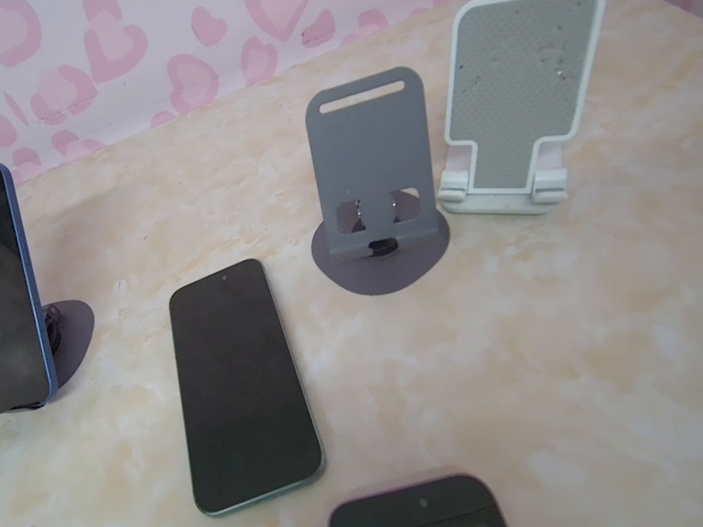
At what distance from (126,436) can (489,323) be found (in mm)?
216

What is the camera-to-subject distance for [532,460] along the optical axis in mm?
206

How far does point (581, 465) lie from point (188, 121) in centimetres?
42.5

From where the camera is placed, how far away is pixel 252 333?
254 mm

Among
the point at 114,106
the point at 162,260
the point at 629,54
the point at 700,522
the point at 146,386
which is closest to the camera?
the point at 700,522

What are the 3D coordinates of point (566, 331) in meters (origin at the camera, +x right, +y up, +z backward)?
(0.103, -0.034, -0.245)

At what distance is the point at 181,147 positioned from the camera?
0.414 meters

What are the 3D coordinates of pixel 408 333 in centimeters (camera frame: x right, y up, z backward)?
(2.9, -3.8, -25.4)

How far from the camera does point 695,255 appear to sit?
26.6 cm

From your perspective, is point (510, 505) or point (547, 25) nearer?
point (510, 505)

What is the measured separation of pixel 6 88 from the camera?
0.404 meters

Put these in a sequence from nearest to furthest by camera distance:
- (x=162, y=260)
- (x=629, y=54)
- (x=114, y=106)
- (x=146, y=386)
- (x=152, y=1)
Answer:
(x=146, y=386) → (x=162, y=260) → (x=629, y=54) → (x=152, y=1) → (x=114, y=106)

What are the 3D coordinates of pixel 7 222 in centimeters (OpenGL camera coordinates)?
(-21.0, 2.5, -22.6)

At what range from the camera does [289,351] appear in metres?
0.244

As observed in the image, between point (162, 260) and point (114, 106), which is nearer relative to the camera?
point (162, 260)

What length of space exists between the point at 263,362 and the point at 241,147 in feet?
0.743

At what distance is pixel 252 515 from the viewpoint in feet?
0.649

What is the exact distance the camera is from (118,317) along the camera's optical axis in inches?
11.34

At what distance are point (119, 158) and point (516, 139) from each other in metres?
0.366

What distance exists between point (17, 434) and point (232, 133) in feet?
1.000

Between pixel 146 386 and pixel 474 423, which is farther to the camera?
pixel 146 386

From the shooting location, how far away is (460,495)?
0.620ft

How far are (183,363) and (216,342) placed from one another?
2.4 cm
